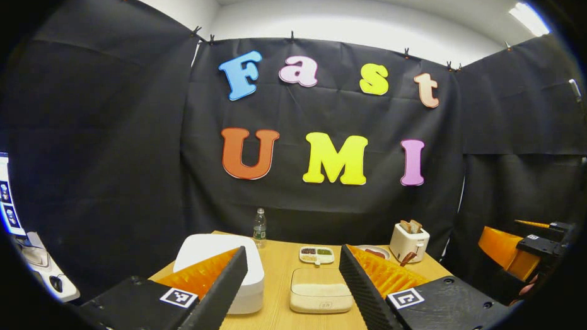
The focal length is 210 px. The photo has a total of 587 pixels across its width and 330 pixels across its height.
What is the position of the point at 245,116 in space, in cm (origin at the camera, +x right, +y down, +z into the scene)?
(-28.0, -31.8, 111.4)

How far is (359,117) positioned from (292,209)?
2.248 feet

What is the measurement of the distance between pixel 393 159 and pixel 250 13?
5.697ft

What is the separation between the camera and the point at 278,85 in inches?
43.00

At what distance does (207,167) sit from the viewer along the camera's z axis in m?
1.094

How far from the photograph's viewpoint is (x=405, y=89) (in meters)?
0.989

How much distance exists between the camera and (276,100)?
1.093 meters

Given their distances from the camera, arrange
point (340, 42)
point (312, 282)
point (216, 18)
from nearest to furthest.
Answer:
1. point (312, 282)
2. point (340, 42)
3. point (216, 18)

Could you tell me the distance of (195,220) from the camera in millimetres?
1098

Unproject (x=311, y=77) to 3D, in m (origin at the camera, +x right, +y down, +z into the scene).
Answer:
(0.101, -0.583, 1.074)

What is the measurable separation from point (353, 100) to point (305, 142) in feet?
1.286

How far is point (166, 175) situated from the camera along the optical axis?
0.964 metres

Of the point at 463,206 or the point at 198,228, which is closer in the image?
the point at 463,206

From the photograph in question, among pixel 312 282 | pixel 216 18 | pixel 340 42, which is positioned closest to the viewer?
pixel 312 282

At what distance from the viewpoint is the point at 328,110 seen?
1071mm

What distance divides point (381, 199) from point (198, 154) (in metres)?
1.083

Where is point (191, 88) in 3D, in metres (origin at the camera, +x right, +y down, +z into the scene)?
(-0.659, -0.552, 1.079)

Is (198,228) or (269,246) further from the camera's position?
(198,228)

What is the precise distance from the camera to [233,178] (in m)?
1.099

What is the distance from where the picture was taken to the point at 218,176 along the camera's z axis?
3.606ft

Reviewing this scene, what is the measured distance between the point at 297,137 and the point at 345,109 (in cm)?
33.0

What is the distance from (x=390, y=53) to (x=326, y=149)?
86.2 cm

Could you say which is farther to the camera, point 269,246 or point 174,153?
point 174,153
